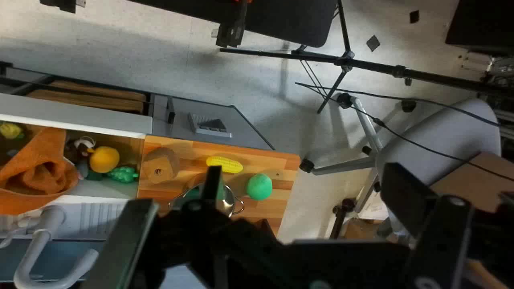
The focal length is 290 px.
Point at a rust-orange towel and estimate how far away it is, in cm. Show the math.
Position in the image: (38, 175)
Edge pixels: (25, 146), (42, 206)
Apparent size = sqrt((42 - 25)**2 + (206 - 146)**2) = 62 px
Actual size ~ 12.1 cm
Depth = focal length * actual size / apparent size = 290 * 12.1 / 62 = 56.6 cm
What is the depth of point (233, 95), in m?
1.196
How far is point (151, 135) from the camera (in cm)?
63.4
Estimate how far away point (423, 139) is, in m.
0.830
